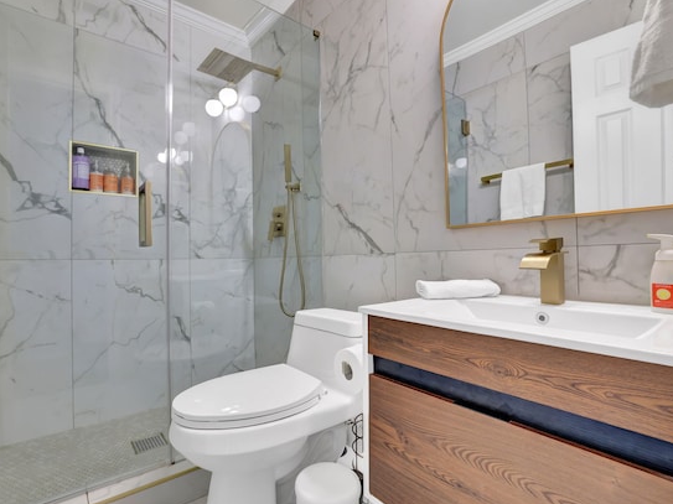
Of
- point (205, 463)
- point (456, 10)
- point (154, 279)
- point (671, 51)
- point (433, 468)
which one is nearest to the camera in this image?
point (671, 51)

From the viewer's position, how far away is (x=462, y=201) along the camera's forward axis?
1.24 m

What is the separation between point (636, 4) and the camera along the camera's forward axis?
0.92 meters

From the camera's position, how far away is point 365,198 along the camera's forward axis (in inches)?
62.4

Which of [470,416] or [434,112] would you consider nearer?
[470,416]

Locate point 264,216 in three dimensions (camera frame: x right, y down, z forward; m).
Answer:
(-0.39, -0.19, 1.91)

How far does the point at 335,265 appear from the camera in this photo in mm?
1722

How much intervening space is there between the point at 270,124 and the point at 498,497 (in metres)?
1.79

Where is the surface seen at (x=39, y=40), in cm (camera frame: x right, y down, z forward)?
(-131, -93, 149)

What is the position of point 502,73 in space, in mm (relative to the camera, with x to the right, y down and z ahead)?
(519, -562, 1172)

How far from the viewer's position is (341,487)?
108 cm

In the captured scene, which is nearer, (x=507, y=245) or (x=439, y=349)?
(x=439, y=349)

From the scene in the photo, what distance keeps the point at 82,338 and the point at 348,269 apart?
1.27 m

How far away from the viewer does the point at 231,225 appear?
1.88 meters

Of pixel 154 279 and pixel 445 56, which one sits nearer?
pixel 445 56

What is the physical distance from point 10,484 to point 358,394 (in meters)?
1.27

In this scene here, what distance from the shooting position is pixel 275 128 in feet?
6.21

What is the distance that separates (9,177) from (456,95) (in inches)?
71.1

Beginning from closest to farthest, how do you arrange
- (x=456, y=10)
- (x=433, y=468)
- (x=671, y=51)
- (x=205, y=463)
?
(x=671, y=51), (x=433, y=468), (x=205, y=463), (x=456, y=10)

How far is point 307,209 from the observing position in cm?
184

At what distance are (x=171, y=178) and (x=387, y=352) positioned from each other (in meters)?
1.37

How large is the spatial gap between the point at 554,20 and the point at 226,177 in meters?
1.46

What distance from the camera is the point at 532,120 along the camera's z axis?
110 centimetres
